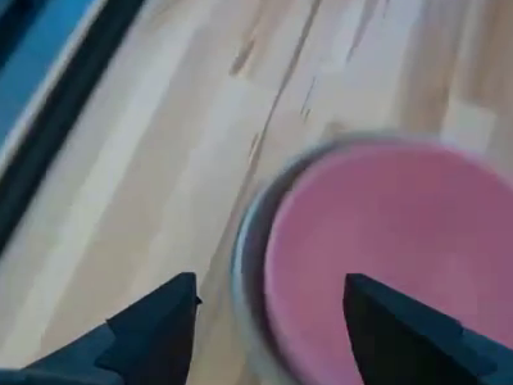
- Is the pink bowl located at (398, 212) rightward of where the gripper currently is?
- Yes
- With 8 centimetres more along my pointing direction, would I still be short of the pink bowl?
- Yes
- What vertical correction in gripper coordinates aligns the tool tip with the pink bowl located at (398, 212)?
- Down by 2.4 centimetres
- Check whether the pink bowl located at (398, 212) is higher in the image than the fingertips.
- Yes
